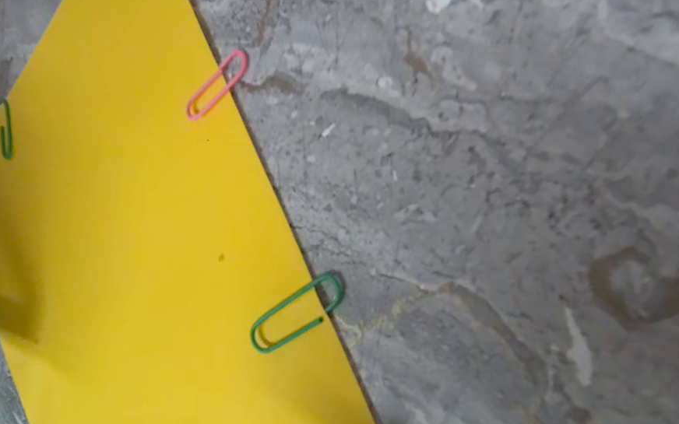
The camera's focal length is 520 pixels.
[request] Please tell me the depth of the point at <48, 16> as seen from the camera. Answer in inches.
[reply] 7 inches
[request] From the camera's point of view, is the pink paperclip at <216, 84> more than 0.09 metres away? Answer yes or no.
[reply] yes
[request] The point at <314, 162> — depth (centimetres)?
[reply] 13 centimetres
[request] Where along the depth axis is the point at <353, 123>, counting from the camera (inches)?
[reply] 5 inches
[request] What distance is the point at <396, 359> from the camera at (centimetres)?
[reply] 11 centimetres
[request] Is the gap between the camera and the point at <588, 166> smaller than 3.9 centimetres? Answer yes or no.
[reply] no
